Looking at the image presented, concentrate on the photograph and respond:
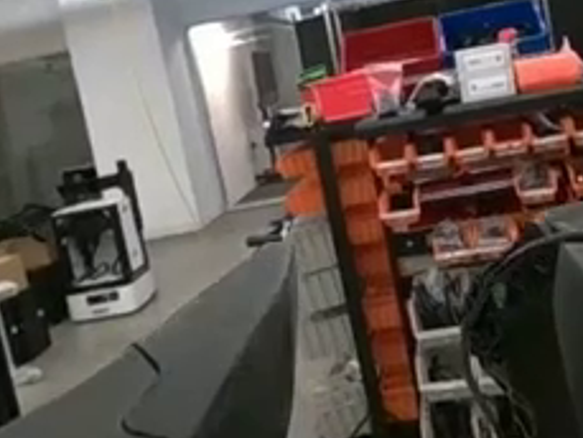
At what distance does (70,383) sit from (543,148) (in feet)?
10.070

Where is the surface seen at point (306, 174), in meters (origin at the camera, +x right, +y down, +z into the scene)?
(0.052, -0.145, 2.601)

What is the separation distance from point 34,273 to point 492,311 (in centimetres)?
508.1

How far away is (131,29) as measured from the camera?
5.396 metres

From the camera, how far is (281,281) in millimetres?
92

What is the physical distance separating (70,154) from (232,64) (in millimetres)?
1230

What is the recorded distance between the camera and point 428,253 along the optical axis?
7.464 ft

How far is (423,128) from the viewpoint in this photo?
211.0 centimetres

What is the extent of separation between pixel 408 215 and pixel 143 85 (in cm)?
362.0

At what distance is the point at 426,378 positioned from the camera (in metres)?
2.236

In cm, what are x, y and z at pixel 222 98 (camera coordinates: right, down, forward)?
(-45.4, -82.0, 552.7)

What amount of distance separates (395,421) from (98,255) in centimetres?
324.8

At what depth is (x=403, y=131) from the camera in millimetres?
2147

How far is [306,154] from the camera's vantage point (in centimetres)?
256.7

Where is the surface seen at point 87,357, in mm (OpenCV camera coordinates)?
(-1102, 744, 4668)

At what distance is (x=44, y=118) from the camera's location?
18.138 feet

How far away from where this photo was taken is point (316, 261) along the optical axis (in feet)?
8.802
